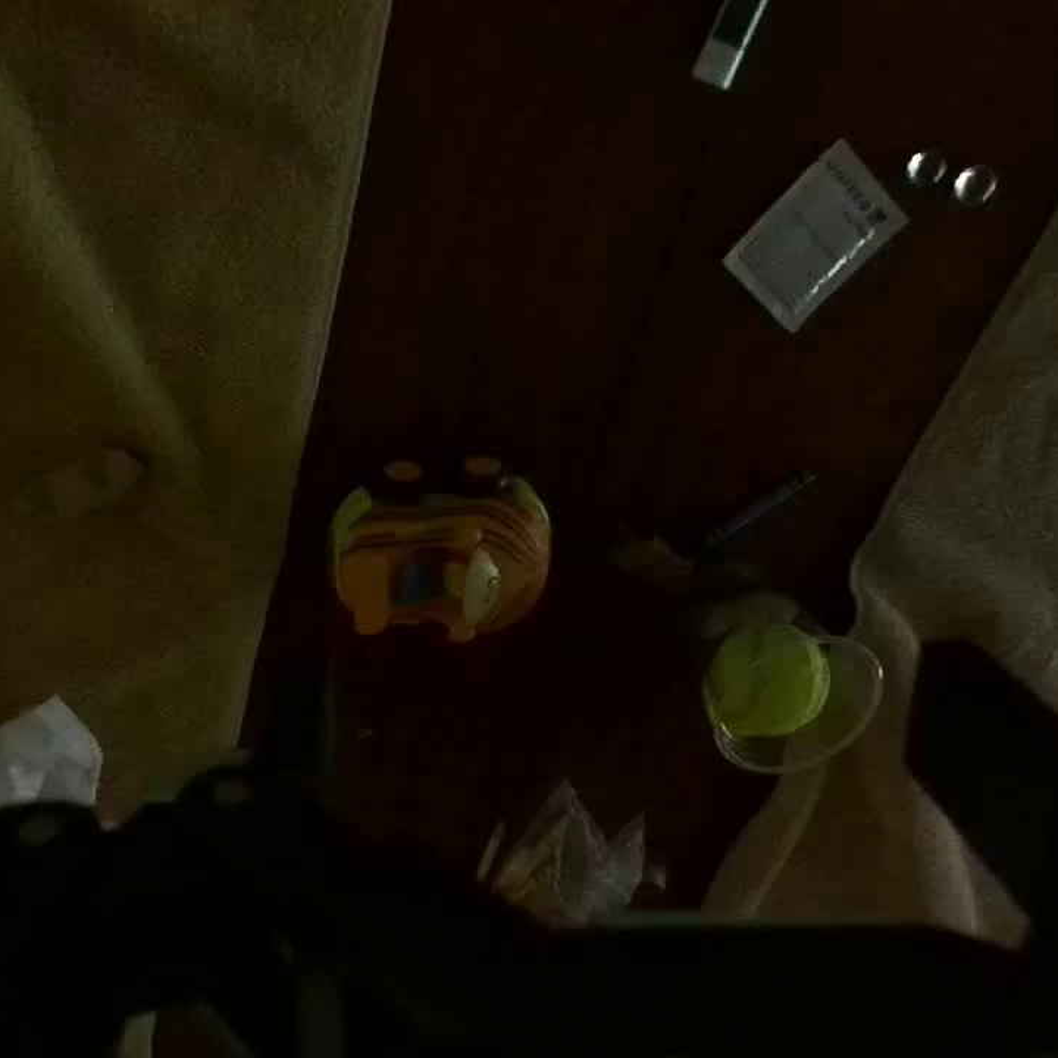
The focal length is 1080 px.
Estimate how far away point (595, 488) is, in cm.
62.0
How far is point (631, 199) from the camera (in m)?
0.533
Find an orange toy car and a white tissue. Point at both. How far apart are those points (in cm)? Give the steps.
Orange toy car: at (441, 553), depth ≈ 56.3 cm
White tissue: at (37, 758), depth ≈ 60.2 cm
Offset in the image plane ≈ 25.3 cm
Depth offset = 60.2 - 56.3 = 3.9 cm
Distance = sqrt(offset in the image plane^2 + depth offset^2) = sqrt(25.3^2 + 3.9^2) = 25.6 cm
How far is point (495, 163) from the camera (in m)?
0.513
